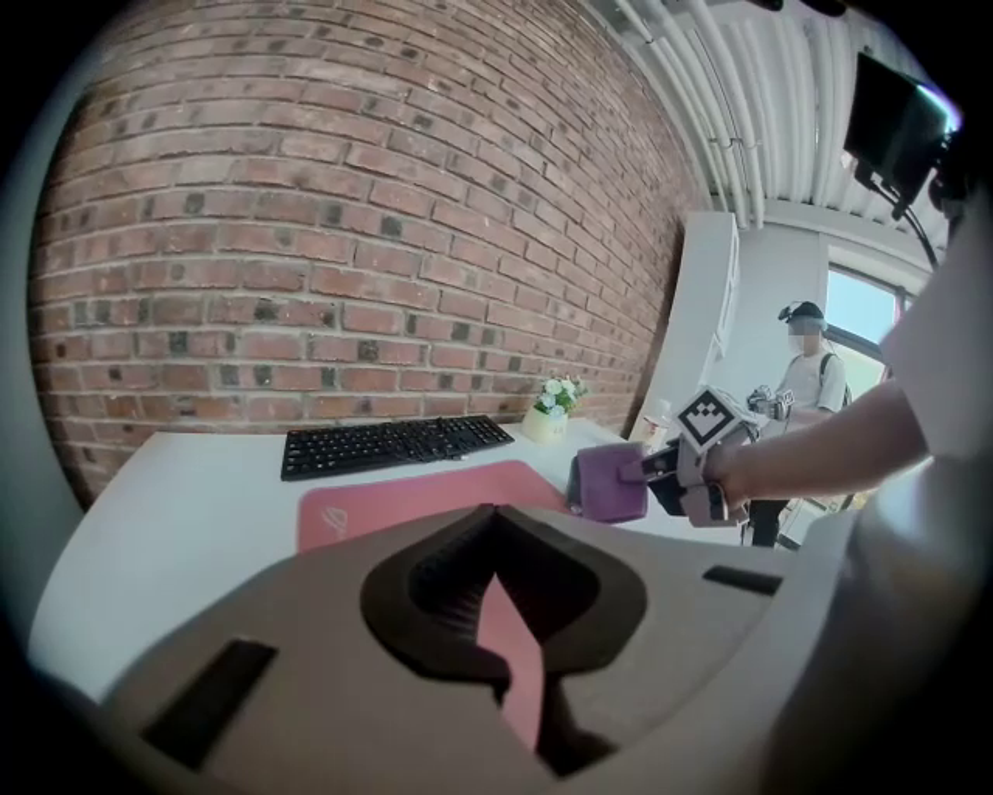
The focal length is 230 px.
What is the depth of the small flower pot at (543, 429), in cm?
62.0
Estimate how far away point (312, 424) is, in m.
0.40
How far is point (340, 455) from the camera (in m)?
0.33
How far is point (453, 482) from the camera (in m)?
0.38
